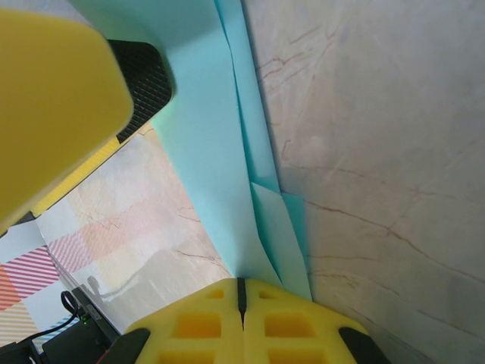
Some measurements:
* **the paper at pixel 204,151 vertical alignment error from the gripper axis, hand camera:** up: 44 mm
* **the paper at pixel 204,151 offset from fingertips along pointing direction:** 9 mm
